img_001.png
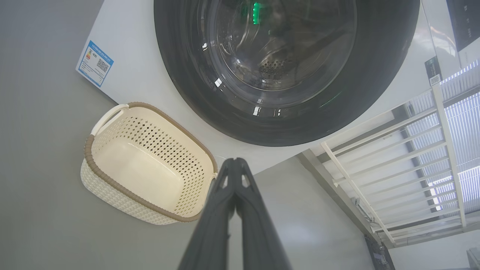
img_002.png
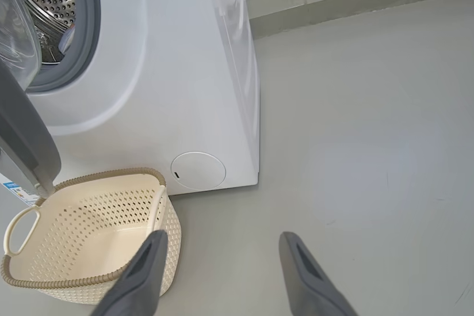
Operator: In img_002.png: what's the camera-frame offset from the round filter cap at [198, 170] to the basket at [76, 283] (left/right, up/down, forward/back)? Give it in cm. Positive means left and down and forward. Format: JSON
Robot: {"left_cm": 14.8, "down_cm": 15.8, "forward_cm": -17.7}
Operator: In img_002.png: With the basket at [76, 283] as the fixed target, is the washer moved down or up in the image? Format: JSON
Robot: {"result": "down"}
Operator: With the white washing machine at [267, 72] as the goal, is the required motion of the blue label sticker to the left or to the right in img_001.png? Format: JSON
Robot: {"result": "right"}
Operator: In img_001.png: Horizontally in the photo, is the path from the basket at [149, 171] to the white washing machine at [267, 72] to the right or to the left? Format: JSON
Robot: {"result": "right"}
